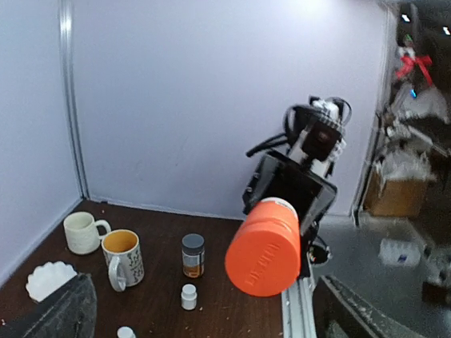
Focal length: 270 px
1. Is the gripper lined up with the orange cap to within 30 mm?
no
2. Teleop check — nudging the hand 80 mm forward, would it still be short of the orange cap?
no
